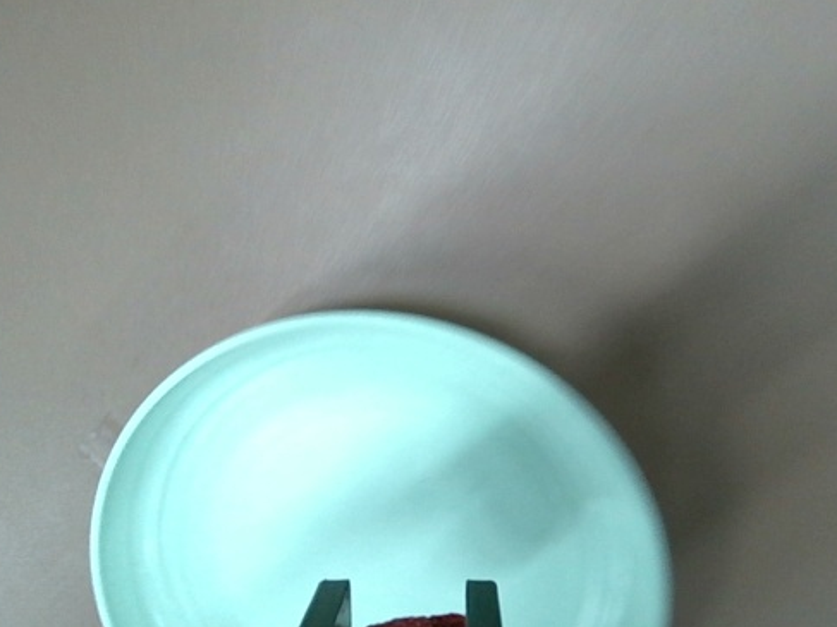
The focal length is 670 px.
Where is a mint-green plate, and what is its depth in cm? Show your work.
Location: (394, 454)
Endpoints: (96, 503), (651, 500)
Apparent span = sqrt((651 - 96)^2 + (503 - 500)^2) = 555 px
True span ≈ 18.2 cm
Distance from the camera = focal length * true span / apparent span = 670 * 18.2 / 555 = 22.0 cm
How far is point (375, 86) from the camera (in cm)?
20.8
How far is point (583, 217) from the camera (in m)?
0.211
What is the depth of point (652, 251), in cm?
21.1
